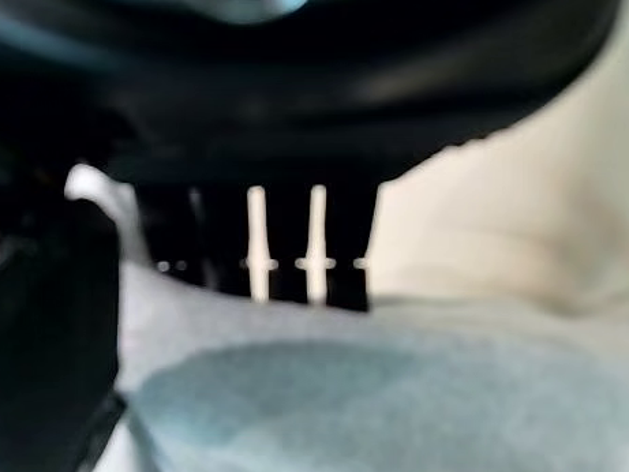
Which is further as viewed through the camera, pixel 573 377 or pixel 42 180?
pixel 573 377

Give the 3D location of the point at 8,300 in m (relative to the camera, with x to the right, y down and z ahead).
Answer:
(-0.049, 0.010, 0.062)

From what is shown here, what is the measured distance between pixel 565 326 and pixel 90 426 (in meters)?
0.14

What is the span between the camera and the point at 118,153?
7.1 cm

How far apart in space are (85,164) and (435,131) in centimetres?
6.1

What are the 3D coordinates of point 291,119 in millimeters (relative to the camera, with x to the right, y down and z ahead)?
(-4, -17, 62)

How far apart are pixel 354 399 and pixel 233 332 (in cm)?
4.2

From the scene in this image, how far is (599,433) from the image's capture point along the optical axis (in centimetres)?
12.2

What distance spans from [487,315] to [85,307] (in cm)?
12.0

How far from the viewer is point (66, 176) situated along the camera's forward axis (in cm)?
7.2

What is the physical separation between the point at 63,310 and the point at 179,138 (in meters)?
0.04

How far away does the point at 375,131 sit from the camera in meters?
0.07

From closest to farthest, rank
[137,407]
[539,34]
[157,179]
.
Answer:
[539,34]
[157,179]
[137,407]

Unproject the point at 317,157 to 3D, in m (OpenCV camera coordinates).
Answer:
(0.000, -0.014, 0.075)

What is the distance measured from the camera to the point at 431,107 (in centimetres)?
6.4

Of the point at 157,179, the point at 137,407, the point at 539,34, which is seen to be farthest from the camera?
the point at 137,407

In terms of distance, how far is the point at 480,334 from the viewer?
12.8cm

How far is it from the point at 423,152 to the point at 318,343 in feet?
0.24

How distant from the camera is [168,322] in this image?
0.13m

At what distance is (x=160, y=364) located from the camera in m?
0.12

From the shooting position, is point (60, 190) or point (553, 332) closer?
point (60, 190)

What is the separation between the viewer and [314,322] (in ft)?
0.42

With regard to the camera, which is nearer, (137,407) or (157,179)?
(157,179)
